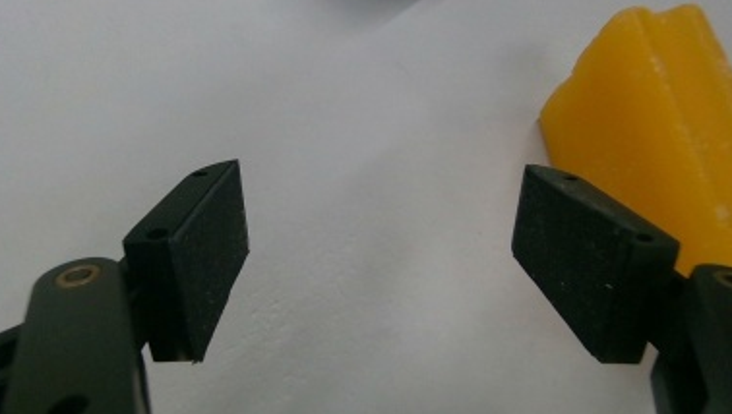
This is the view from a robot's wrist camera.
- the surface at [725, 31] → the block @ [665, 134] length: 16.3 cm
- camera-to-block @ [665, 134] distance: 13.2 cm
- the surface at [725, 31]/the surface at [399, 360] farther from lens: the surface at [725, 31]
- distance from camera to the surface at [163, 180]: 18.1 cm
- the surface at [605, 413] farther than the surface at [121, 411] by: 11.3 cm
